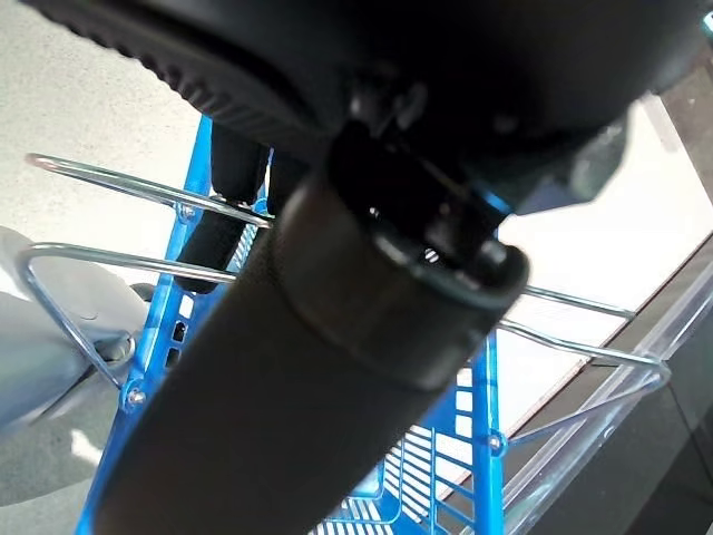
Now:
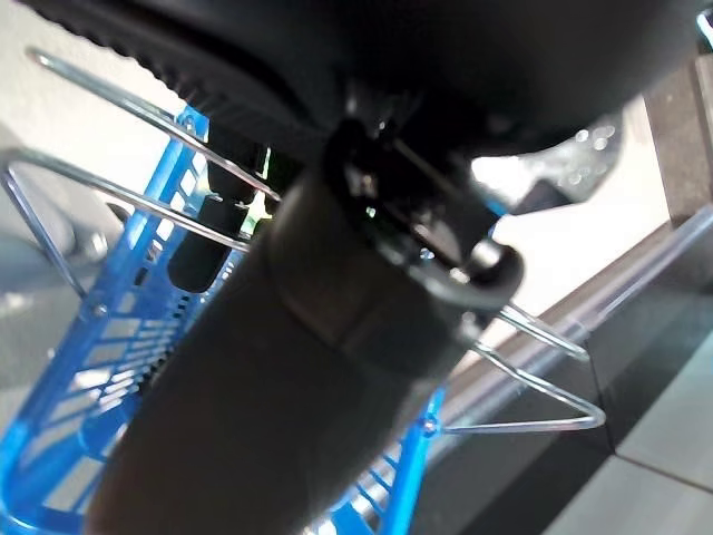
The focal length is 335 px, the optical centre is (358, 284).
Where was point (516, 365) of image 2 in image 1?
[589, 411]
